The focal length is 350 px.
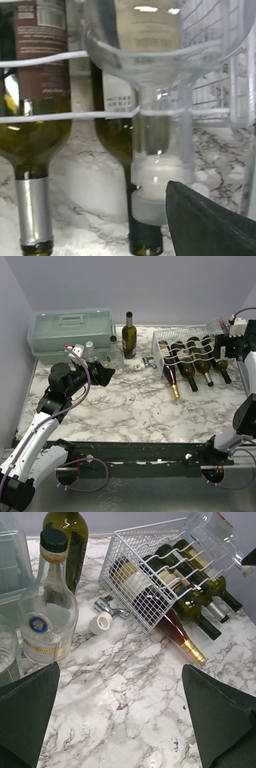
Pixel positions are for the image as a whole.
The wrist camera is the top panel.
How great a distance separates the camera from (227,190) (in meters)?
0.36

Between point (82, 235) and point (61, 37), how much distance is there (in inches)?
7.42

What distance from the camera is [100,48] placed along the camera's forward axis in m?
0.17

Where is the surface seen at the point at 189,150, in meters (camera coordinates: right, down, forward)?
(0.032, 0.012, 0.191)

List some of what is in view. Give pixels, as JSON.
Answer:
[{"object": "clear bottle", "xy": [167, 8]}]

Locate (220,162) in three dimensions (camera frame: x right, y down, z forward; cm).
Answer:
(8.9, 3.4, 35.9)

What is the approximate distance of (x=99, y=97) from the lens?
27.7cm

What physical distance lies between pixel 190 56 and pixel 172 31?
0.02m

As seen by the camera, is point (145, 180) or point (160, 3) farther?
point (145, 180)

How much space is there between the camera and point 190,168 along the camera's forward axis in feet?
0.63

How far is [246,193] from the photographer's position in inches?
14.35

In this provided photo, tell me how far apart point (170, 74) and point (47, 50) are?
0.393 feet

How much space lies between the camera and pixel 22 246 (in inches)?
10.99

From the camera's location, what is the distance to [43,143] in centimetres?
26.5

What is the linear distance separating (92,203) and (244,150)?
0.516ft

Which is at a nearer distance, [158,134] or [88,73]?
[158,134]

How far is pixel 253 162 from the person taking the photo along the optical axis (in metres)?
0.37
